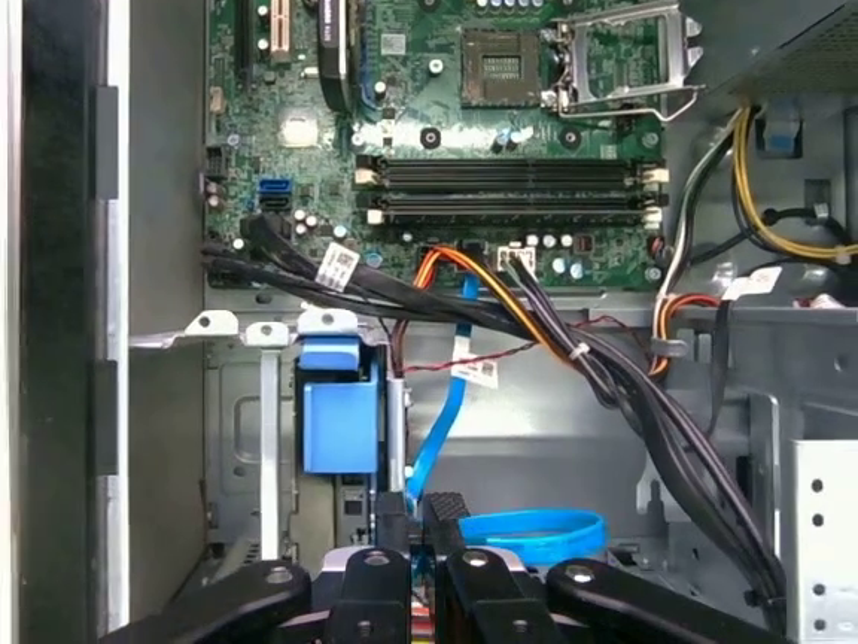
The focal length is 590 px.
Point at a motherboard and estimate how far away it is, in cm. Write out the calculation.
Pixel: (392, 115)
Edges: (207, 109), (653, 109)
Size in the image = 653 - 207 = 446 px
True size ~ 23.0 cm
Depth = focal length * true size / size in the image = 590 * 23.0 / 446 = 30.4 cm
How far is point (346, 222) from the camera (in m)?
0.314
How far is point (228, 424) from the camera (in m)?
0.326
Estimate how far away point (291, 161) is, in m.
0.315
